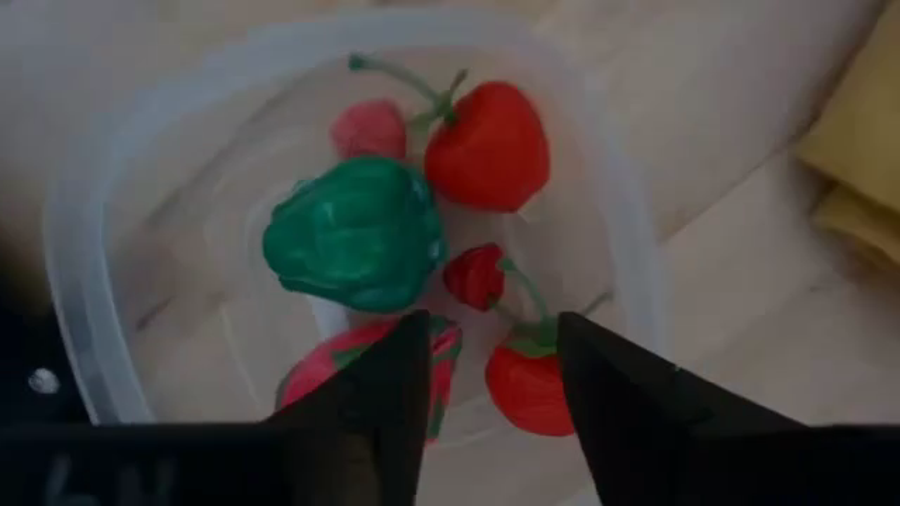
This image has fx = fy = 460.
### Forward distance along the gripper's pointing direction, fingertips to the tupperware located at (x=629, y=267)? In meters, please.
The approach-axis offset between the TCP and the tupperware located at (x=629, y=267) is 0.065 m.

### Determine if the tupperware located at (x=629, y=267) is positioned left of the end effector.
no

